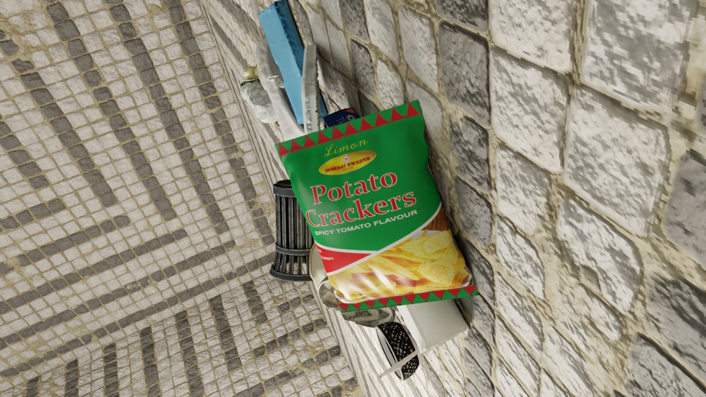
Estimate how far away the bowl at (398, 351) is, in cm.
104.3
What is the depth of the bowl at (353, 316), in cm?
110.6
